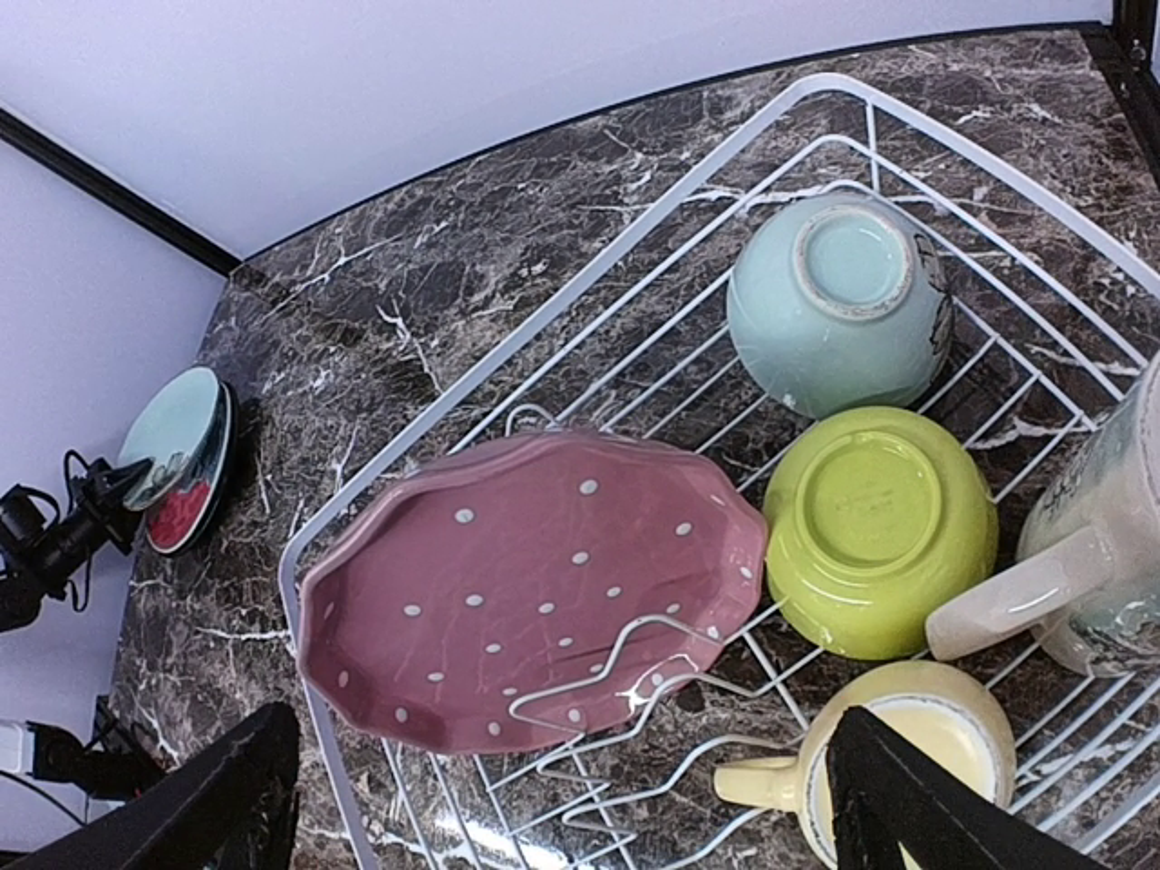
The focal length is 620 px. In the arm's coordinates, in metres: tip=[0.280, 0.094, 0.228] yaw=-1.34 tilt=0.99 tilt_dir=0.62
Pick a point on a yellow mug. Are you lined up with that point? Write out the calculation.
Yellow mug: at (939, 707)
Where the gripper would land if lowered straight down: (792, 713)
Offset right in the image ~ 0.062 m
Offset up in the image ~ -0.001 m
Image right, in the arm's axes = (cos(yaw), sin(yaw)) = (cos(-1.34), sin(-1.34)) = (0.229, -0.973)
Image up, in the arm's axes = (-sin(yaw), cos(yaw)) = (0.973, 0.229)
Move = offset right * image right + offset up * image up = 0.062 * (0.229, -0.973) + (-0.001) * (0.973, 0.229) = (0.013, -0.061) m
Goal = tip + move = (0.280, 0.094) + (0.013, -0.061) = (0.293, 0.033) m
Distance to move = sqrt(0.013**2 + (-0.061)**2) = 0.062 m
Lined up (within 0.02 m)? 0.062 >= 0.02, so no
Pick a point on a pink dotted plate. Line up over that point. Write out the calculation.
Pink dotted plate: at (484, 588)
Where the gripper would land if lowered straight down: (792, 713)
Offset right in the image ~ -0.093 m
Offset up in the image ~ 0.055 m
Image right, in the arm's axes = (cos(yaw), sin(yaw)) = (cos(-1.34), sin(-1.34)) = (0.229, -0.973)
Image up, in the arm's axes = (-sin(yaw), cos(yaw)) = (0.973, 0.229)
Move = offset right * image right + offset up * image up = -0.093 * (0.229, -0.973) + 0.055 * (0.973, 0.229) = (0.032, 0.103) m
Goal = tip + move = (0.280, 0.094) + (0.032, 0.103) = (0.312, 0.197) m
Distance to move = sqrt(0.032**2 + 0.103**2) = 0.108 m
Lined up before the move (within 0.02 m)? 0.108 >= 0.02, so no
